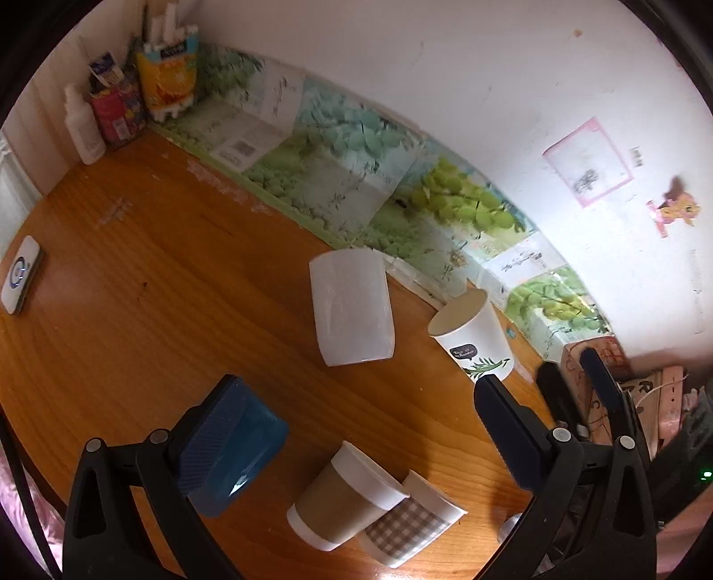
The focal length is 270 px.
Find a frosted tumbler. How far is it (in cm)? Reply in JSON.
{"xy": [352, 308], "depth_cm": 20.9}
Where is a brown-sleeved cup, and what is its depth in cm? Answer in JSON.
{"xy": [343, 495], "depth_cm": 15.7}
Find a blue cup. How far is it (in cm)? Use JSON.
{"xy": [236, 460], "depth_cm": 14.7}
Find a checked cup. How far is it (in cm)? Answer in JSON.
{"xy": [410, 522], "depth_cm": 16.3}
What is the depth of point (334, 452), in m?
0.218
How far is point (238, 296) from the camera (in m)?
0.234
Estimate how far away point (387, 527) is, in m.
0.168
